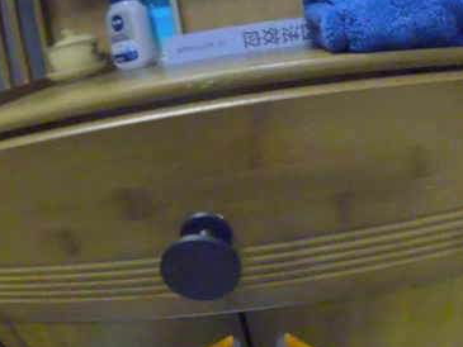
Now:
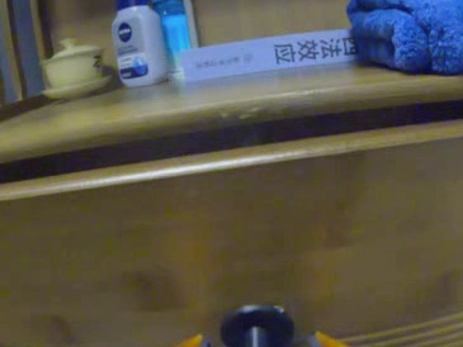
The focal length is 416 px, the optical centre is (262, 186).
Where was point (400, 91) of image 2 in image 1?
[324, 65]
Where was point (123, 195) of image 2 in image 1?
[115, 135]
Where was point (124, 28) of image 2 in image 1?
[117, 19]
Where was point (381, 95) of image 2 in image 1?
[310, 68]
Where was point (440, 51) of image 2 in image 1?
[353, 34]
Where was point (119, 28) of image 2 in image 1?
[113, 19]
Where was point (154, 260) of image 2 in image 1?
[134, 179]
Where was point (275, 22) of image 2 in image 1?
[249, 11]
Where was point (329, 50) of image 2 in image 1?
[289, 35]
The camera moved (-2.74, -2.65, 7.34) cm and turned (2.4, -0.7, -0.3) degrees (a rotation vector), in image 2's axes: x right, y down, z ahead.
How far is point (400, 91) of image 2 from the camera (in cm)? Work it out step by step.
Same point in image 1: (324, 65)
Lens distortion: too large to triangulate
Depth ≈ 19.5 cm
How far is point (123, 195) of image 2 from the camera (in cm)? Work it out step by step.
Same point in image 1: (115, 135)
Lens distortion: too large to triangulate
Depth ≈ 13.8 cm
